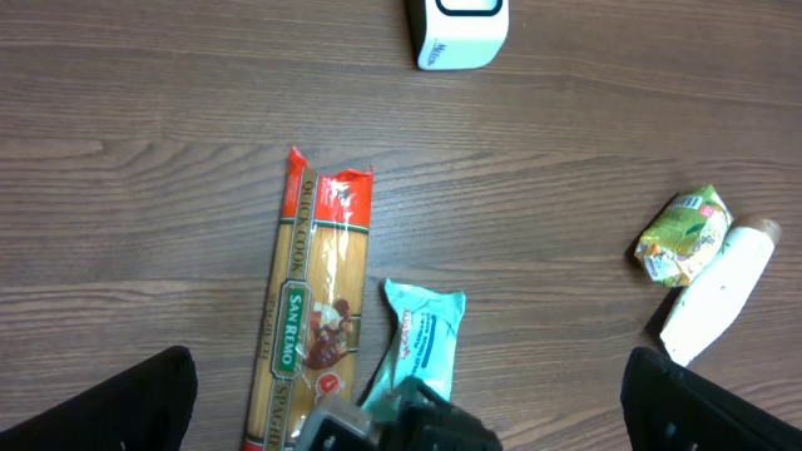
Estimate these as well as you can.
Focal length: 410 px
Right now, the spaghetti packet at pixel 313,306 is 0.26 m from the gripper tips.
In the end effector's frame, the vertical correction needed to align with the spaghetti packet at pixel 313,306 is 0.14 m down.
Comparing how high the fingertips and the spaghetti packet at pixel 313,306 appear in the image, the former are lower.
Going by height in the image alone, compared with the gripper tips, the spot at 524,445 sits lower.
